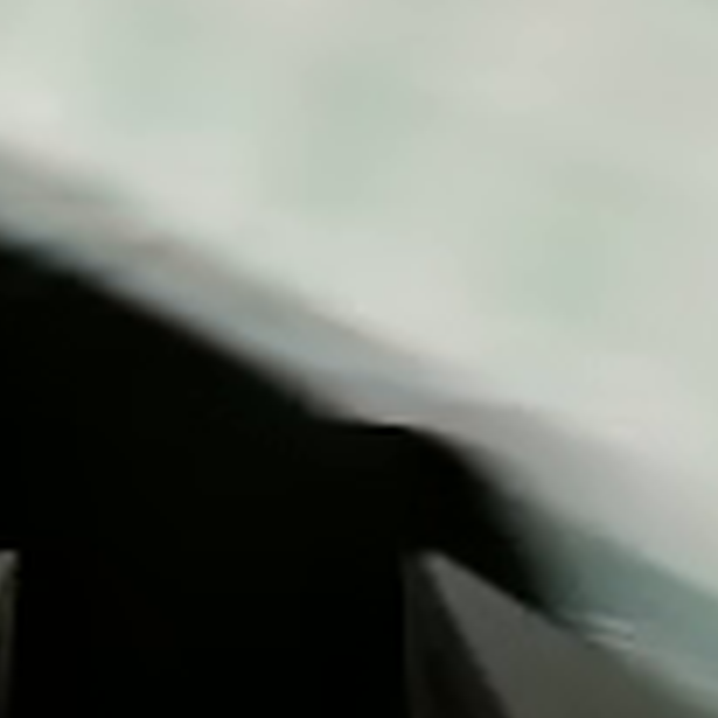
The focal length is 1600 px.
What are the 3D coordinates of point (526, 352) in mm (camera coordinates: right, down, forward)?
(39, -2, 383)

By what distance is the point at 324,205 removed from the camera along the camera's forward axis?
415 mm

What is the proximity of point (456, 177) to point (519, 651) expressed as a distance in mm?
242

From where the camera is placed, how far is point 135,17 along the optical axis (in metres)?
0.453

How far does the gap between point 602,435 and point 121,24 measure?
0.188m

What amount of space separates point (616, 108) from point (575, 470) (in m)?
0.084

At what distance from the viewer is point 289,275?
42.1cm

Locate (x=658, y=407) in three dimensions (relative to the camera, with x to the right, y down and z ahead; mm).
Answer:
(66, 11, 366)

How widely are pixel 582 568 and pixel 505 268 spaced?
7.2 centimetres

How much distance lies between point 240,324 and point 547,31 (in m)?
0.114

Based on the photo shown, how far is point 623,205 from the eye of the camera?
14.60 inches

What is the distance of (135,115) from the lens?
17.81 inches

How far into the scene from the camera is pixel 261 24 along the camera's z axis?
16.85 inches

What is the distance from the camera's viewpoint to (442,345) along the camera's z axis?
39.6 cm

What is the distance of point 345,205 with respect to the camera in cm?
41.1

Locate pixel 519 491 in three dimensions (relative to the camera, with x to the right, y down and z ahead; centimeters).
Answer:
(3.7, 3.1, 38.4)

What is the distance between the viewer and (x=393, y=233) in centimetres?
40.4

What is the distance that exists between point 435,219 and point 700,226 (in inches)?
2.63
